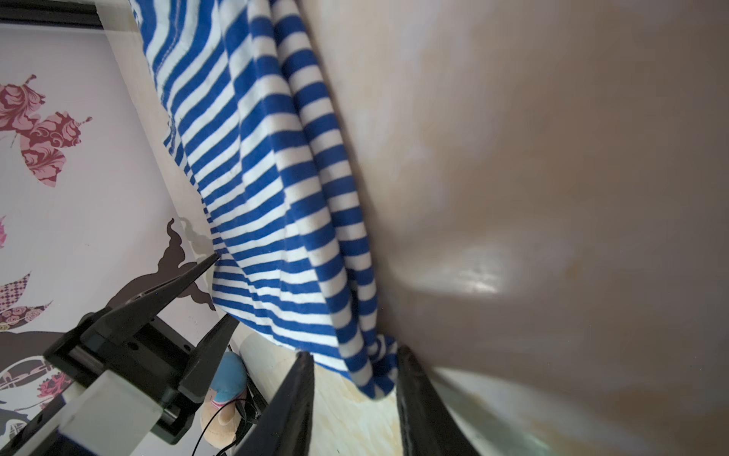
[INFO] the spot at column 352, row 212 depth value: 3 inches
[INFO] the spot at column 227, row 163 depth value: 5 inches
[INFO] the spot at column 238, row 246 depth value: 6 inches
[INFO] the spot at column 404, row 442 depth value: 3 inches
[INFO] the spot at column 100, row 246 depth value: 20 inches
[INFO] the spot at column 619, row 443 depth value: 2 inches
